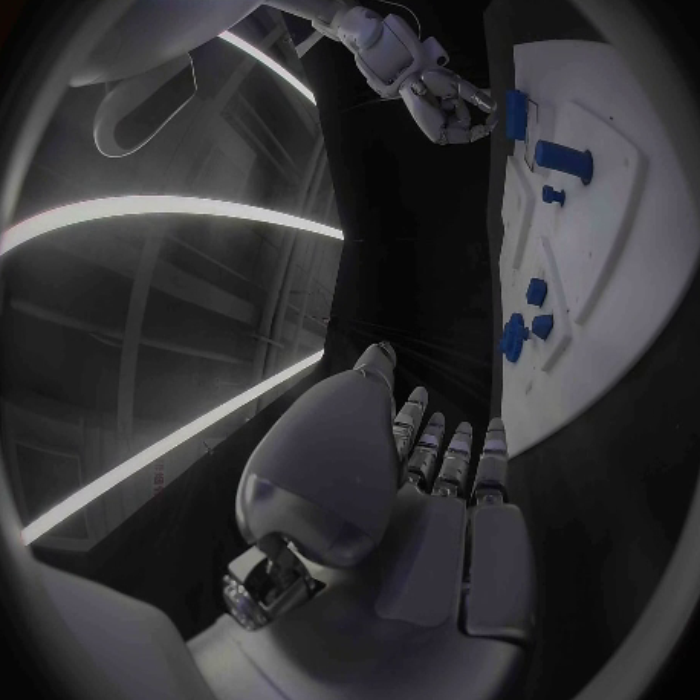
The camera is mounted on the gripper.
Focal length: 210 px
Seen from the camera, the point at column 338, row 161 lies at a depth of 1.31m.
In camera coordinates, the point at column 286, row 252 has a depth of 2.12m.
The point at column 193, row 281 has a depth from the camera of 1.67m.
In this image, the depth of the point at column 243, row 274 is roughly 2.15m.
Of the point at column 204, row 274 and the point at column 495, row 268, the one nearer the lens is the point at column 495, row 268.
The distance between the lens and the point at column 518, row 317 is 0.23m.
